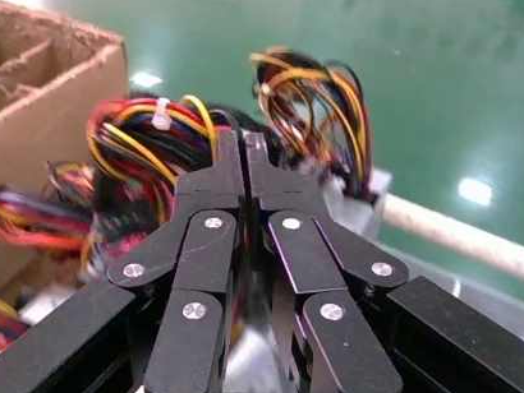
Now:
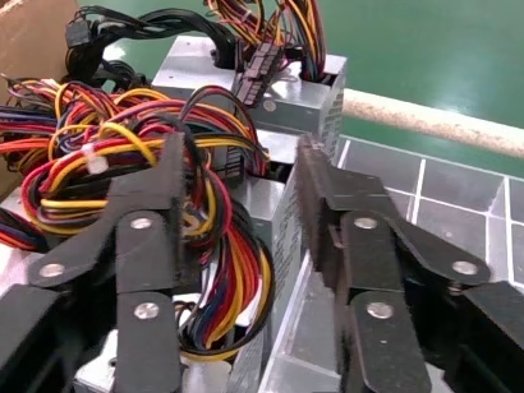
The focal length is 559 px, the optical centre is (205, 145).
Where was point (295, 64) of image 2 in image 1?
[340, 180]
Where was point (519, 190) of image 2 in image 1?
out of view
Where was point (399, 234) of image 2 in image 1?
on the gripper
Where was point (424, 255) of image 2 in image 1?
on the gripper
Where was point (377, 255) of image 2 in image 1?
on the gripper
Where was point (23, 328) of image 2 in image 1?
on the gripper
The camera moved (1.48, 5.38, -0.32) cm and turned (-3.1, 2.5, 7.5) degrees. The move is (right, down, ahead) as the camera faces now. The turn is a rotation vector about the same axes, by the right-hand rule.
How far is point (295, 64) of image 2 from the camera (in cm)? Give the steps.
In image 1: (340, 180)
Lens distortion: small
Without the rotation = (340, 180) rotated by (3.1, -2.5, -7.5) degrees = (316, 133)
Disparity in y = 133 - 64 = 69 px
Pixels from centre = 133 - 145 = -12 px
Depth = (focal length * move down - pixels from centre * move ahead) / disparity = (559 * 5.38 - (-12) * (-0.32)) / 69 = (3007.42 - 3.84) / 69 = 3003.58 / 69 = 43.5 cm
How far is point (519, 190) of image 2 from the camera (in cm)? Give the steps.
In image 1: out of view, so can't triangulate
Depth by eye ~ 50.0 cm
